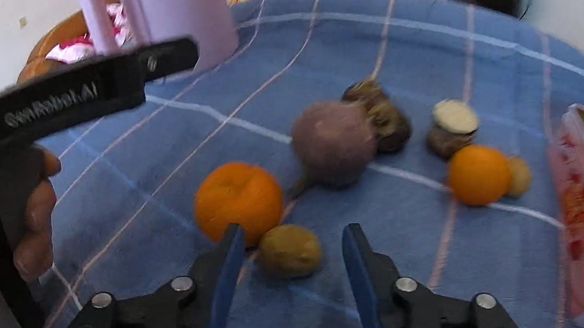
**Question:** Given a maximum jaw aperture of 0.07 m, is the kiwi too wide to be grasped between the jaws? Return JSON.
**Answer:** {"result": false}

**Question:** When the purple root is moved to the kiwi, is the motion up or down in the image? Return JSON.
**Answer:** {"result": "down"}

